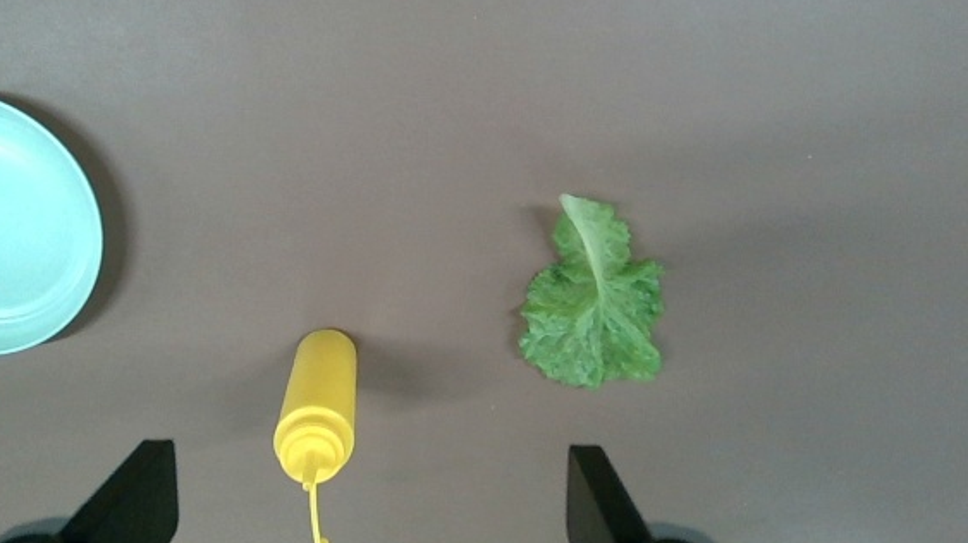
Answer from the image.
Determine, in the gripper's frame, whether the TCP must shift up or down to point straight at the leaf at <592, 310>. down
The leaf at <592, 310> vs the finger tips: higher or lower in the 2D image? higher
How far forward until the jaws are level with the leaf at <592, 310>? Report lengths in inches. approximately 13.2 inches
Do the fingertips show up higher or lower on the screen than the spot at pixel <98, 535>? higher
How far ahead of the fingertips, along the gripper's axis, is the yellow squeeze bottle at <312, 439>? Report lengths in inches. approximately 8.3 inches
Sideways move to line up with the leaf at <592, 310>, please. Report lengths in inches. 5.6 inches right
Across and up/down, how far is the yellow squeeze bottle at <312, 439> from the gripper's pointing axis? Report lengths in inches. 2.0 inches left and 3.7 inches down
